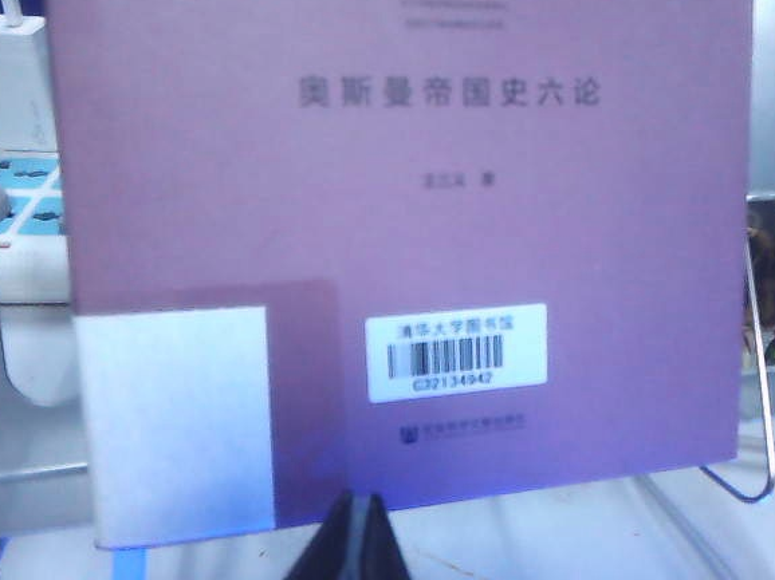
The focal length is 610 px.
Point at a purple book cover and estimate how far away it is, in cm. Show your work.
Location: (406, 192)
Opposite edges: (71, 241), (742, 241)
Apparent size = 742 − 71 = 671 px
True size ≈ 14.6 cm
Depth = focal length × true size ÷ apparent size = 610 × 14.6 ÷ 671 = 13.3 cm
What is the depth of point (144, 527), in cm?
12.1
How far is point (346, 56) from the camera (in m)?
0.12
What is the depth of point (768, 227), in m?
0.20
